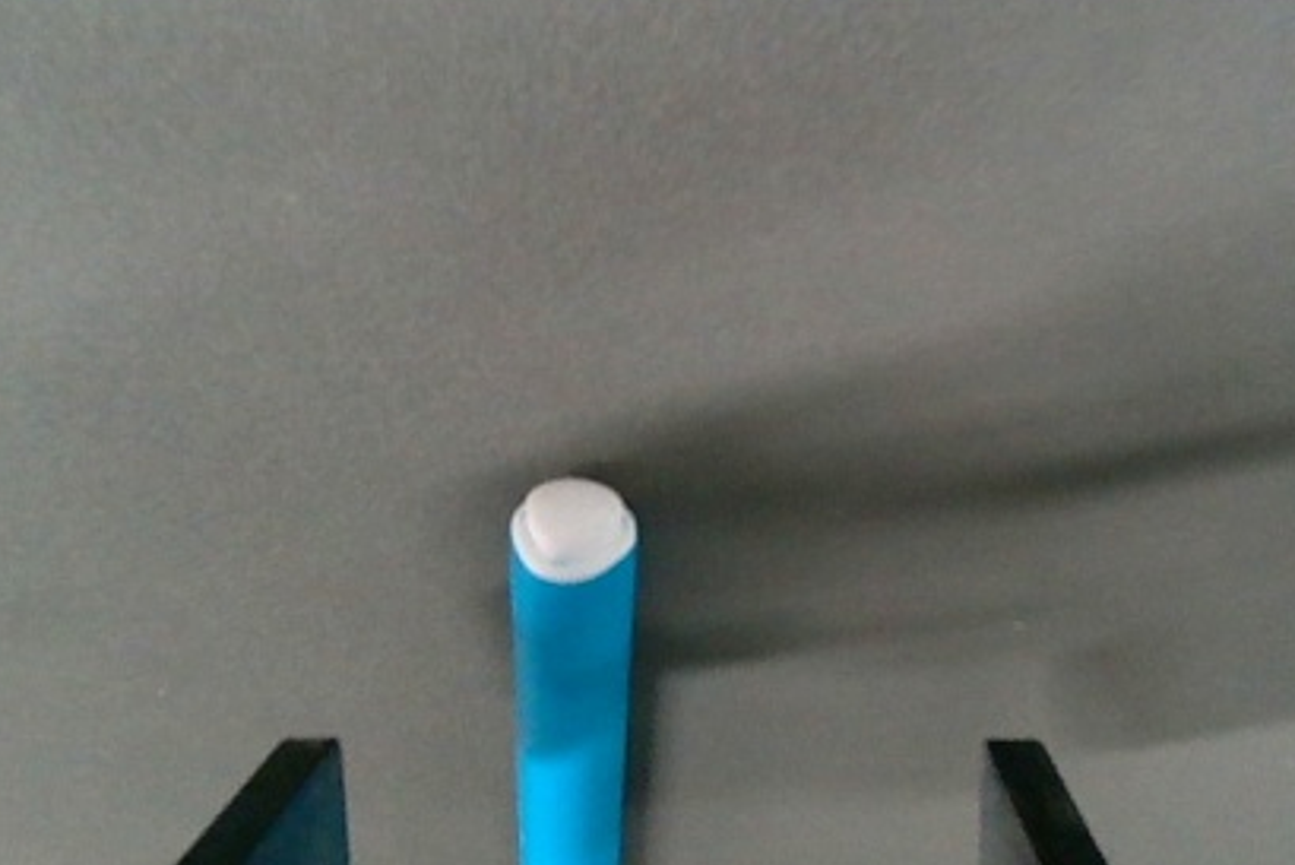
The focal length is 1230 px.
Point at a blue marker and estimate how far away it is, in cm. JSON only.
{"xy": [571, 530], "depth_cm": 13.9}
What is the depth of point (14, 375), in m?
0.148
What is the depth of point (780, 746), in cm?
16.7
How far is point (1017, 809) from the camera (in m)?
0.133
